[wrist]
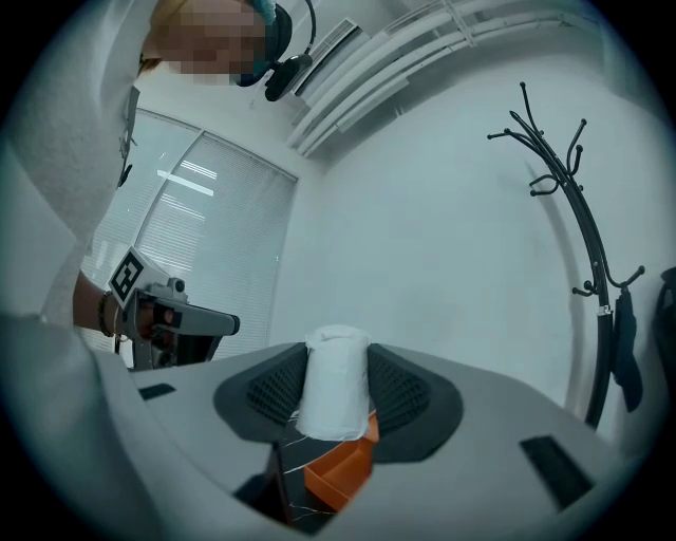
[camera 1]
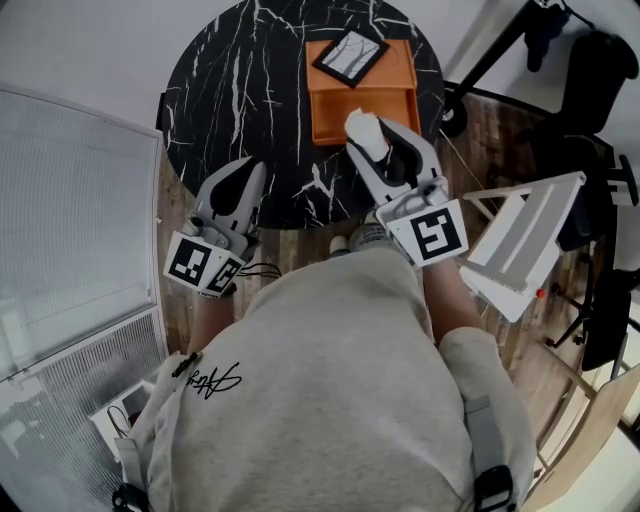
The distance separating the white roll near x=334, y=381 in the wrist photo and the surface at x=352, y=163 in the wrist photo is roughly 1.8 m.
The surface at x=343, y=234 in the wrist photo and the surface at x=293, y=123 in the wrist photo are 1.8 m apart.
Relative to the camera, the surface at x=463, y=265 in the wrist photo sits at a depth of 0.6 m.
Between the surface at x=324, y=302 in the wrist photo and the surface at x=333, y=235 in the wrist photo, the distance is 0.6 m.
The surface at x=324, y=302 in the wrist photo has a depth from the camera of 1.2 m.
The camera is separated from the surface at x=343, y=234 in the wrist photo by 1.2 m.
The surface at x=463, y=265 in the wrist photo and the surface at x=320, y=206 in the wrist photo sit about 1.5 m from each other.
